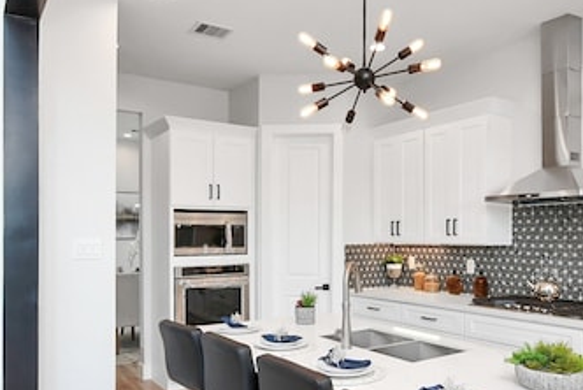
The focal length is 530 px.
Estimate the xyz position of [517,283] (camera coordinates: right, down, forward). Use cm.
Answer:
(184, 73, 419)

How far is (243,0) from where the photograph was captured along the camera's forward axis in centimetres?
375

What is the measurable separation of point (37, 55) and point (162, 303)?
2.57m

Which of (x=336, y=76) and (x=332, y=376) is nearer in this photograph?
(x=332, y=376)

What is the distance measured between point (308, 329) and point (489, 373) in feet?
3.64

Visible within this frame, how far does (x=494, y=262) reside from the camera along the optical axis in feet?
14.5

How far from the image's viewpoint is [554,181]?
3625mm

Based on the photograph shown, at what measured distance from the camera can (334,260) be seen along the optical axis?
5016 millimetres

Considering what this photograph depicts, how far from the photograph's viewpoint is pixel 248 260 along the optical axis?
5105 mm

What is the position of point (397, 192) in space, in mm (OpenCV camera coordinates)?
(998, -13, 4942)

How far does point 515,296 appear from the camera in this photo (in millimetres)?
4168

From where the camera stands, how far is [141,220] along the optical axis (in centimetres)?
543

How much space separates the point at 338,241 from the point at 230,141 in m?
1.38

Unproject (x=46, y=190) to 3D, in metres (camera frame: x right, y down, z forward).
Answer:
(-1.42, -0.01, 3.19)

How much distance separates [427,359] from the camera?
2.39 m

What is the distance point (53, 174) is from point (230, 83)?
2.76 m

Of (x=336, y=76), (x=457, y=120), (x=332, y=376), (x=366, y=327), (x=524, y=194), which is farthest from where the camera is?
(x=336, y=76)

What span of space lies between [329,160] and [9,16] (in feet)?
9.56

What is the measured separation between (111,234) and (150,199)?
1.97 meters

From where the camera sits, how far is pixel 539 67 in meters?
4.08

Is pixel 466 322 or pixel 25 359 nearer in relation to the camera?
pixel 25 359

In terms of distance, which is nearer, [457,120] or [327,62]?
[327,62]

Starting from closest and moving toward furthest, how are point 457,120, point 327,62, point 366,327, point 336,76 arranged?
point 327,62 → point 366,327 → point 457,120 → point 336,76
